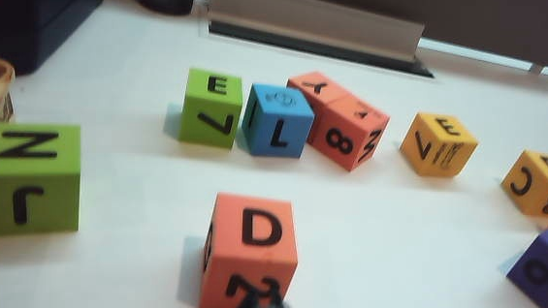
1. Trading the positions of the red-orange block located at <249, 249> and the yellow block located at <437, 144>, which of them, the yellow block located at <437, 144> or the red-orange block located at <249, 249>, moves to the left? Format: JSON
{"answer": "the yellow block"}
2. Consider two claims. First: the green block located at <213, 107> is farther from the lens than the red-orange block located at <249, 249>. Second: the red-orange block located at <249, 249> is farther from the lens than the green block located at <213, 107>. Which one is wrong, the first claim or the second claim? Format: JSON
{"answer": "the second claim"}
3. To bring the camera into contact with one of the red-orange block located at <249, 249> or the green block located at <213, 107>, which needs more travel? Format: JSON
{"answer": "the green block"}
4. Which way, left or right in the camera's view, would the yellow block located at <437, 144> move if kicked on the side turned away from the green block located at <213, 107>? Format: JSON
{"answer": "left"}
